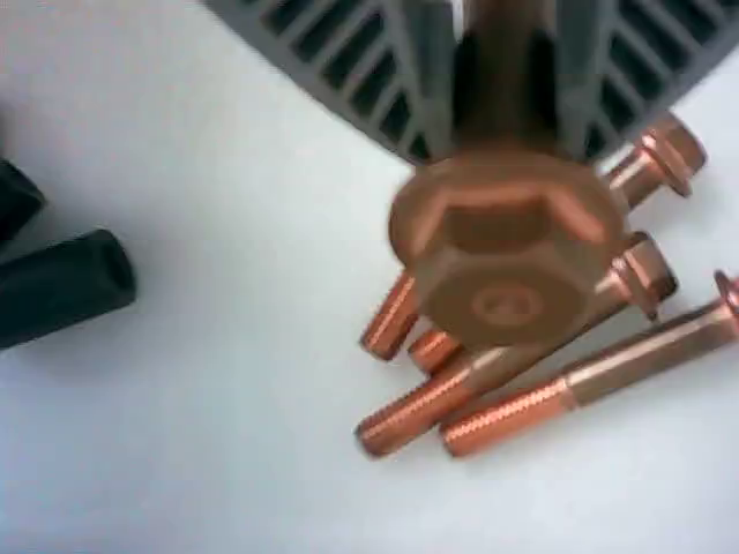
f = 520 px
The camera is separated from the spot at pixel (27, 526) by 0.25 meters.
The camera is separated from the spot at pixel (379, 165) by 0.23 meters.
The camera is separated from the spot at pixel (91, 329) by 0.24 meters.
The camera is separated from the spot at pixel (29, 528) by 0.25 meters.
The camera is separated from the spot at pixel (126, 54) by 0.22 meters.
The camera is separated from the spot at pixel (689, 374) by 0.26 meters.
